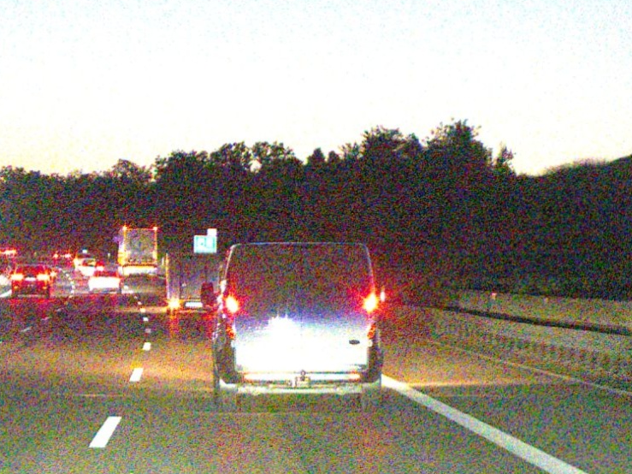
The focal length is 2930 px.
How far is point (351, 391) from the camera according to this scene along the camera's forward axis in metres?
32.6

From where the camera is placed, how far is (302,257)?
3272cm

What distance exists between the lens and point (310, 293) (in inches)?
1288

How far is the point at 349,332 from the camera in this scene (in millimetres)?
32686
